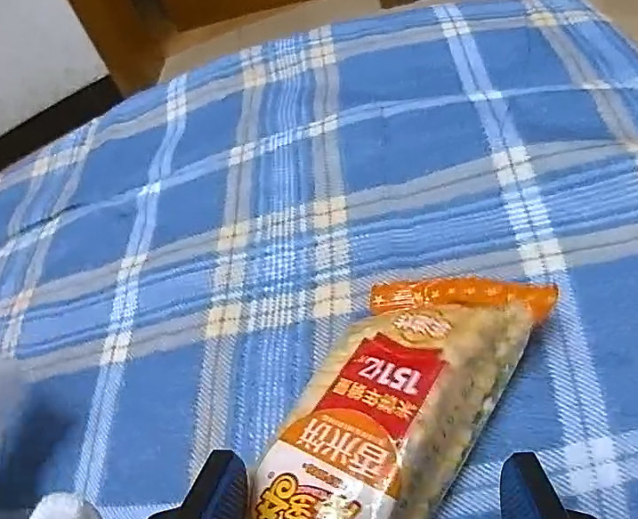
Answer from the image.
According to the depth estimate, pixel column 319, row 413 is 12.3 cm from the camera.
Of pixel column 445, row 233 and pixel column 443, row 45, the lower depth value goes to pixel column 445, row 233.
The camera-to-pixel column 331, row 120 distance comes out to 22.8 cm.
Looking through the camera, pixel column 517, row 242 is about 16.2 cm away.
